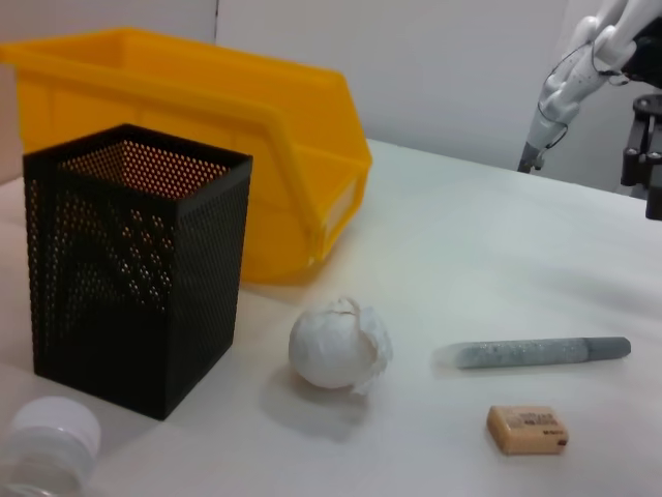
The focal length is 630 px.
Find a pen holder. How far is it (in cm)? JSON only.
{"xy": [137, 209], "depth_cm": 24.7}
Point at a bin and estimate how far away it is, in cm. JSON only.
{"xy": [97, 95], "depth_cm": 37.5}
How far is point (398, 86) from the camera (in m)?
0.775
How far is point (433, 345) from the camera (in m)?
0.378
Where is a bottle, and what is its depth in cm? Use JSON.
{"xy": [49, 449], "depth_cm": 21.5}
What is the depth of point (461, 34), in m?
0.734
